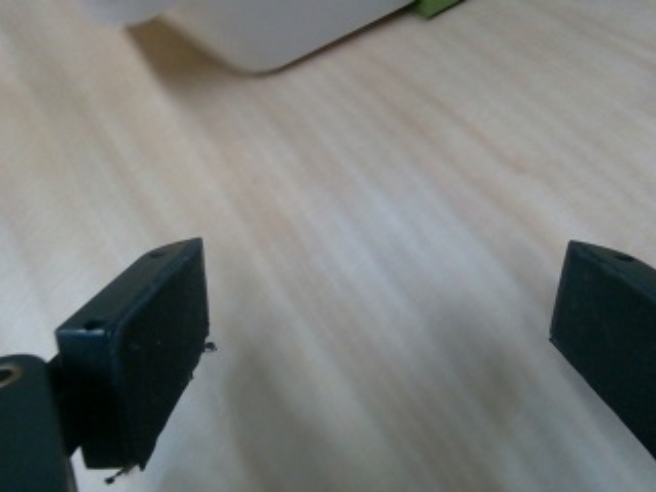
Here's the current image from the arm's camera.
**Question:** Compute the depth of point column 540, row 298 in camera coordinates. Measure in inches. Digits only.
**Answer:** 4.8

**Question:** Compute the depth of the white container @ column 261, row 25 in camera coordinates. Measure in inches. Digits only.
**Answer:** 5.9

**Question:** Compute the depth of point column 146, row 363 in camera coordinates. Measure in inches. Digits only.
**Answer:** 2.7

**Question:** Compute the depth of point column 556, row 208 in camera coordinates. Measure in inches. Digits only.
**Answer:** 5.4

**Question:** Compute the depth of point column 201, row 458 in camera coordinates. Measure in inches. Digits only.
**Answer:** 4.1

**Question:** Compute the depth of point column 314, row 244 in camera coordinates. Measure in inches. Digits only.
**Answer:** 5.2

